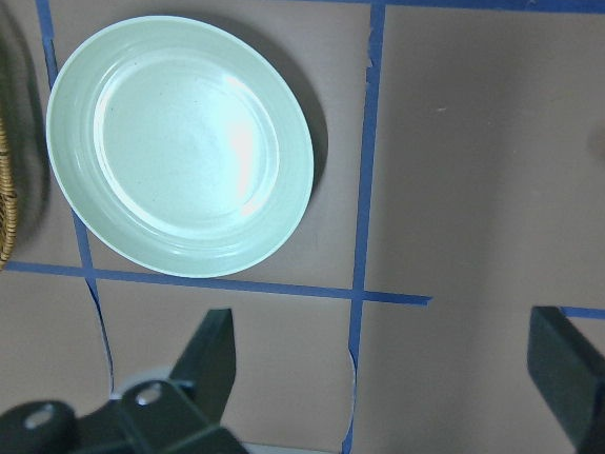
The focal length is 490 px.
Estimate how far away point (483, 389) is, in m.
0.452
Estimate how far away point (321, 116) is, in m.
0.363
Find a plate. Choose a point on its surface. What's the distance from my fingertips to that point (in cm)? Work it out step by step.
Where the fingertips would meet: pixel (380, 319), depth ≈ 15.9 cm
Plate: pixel (181, 153), depth ≈ 37.8 cm
Forward = object depth - fingertip depth = 37.8 - 15.9 = 21.9 cm
Right of the fingertips ≈ -13.7 cm
Down from the fingertips ≈ -7.4 cm
Total distance = √(forward² + right² + down²) = √(21.9² + (-13.7)² + (-7.4)²) = 26.9 cm
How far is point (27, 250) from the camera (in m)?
0.431
